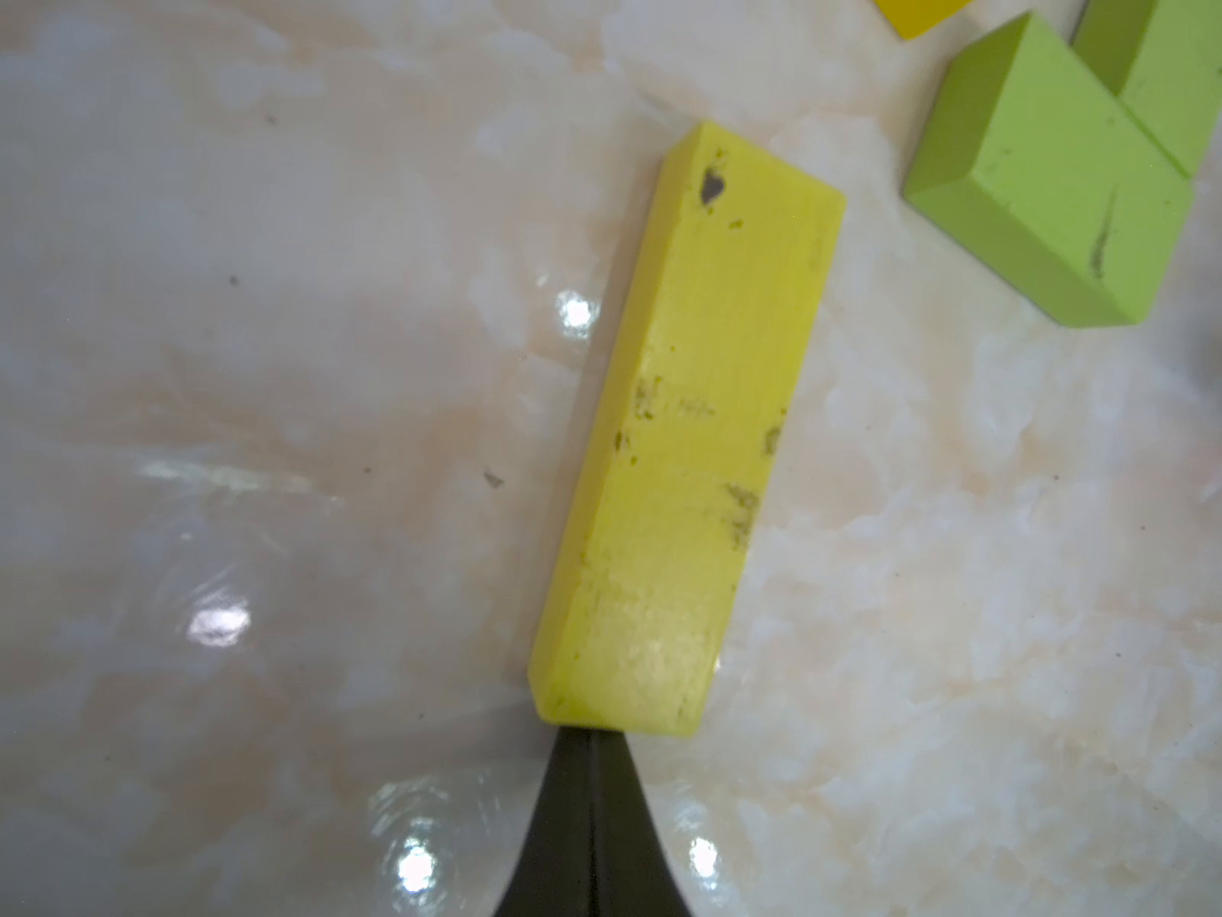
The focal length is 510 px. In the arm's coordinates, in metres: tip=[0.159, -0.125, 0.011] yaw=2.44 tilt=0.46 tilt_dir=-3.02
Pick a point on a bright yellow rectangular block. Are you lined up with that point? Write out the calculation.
Bright yellow rectangular block: pixel (744, 218)
Going straight down, the gripper lands at: (588, 728)
Gap right in the image ≈ 0.021 m
Gap up in the image ≈ 0.084 m
Image right, in the arm's axes = (cos(yaw), sin(yaw)) = (cos(2.44), sin(2.44)) = (-0.764, 0.645)
Image up, in the arm's axes = (-sin(yaw), cos(yaw)) = (-0.645, -0.764)
Move = gap right × image right + gap up × image up = 0.021 × (-0.764, 0.645) + 0.084 × (-0.645, -0.764) = (-0.070, -0.051) m
Target = tip + move = (0.159, -0.125) + (-0.070, -0.051) = (0.089, -0.176) m
Distance to move = √((-0.070)² + (-0.051)²) = 0.087 m
Lined up (within 0.02 m)? 0.087 ≥ 0.02, so no
